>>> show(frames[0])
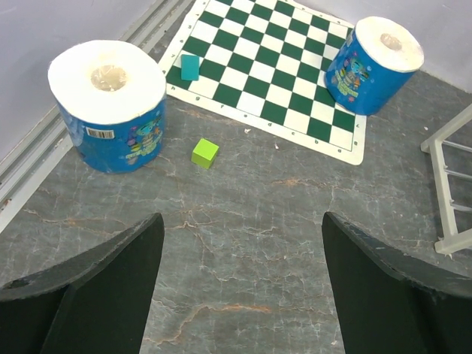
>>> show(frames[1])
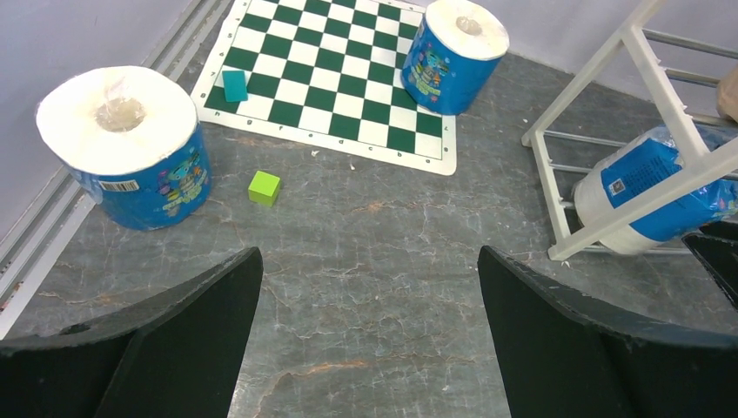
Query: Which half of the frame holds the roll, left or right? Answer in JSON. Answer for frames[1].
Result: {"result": "left"}
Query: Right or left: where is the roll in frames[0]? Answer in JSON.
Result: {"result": "left"}
